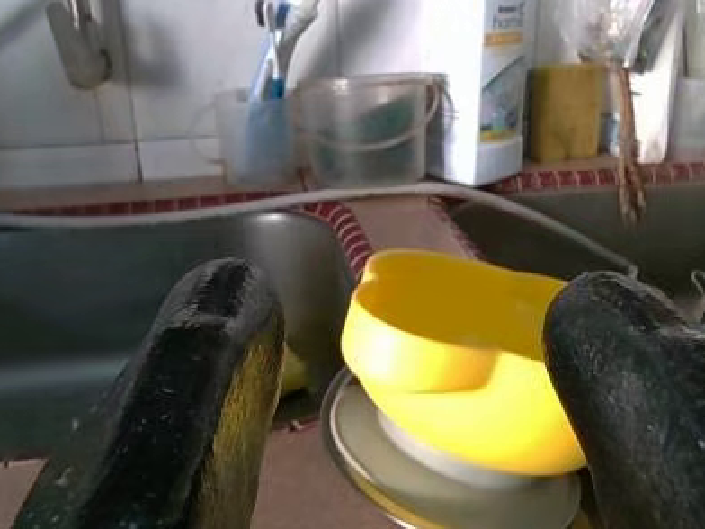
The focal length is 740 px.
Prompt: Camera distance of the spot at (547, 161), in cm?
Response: Approx. 68.7 cm.

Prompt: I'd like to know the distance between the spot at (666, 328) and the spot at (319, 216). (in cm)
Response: Approx. 50.8 cm.

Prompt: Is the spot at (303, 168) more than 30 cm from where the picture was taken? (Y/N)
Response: Y.

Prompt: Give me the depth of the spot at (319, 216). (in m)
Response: Approx. 0.583 m.

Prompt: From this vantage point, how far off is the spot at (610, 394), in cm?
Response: Approx. 8.3 cm.

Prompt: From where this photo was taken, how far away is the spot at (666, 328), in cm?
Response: Approx. 8.1 cm.

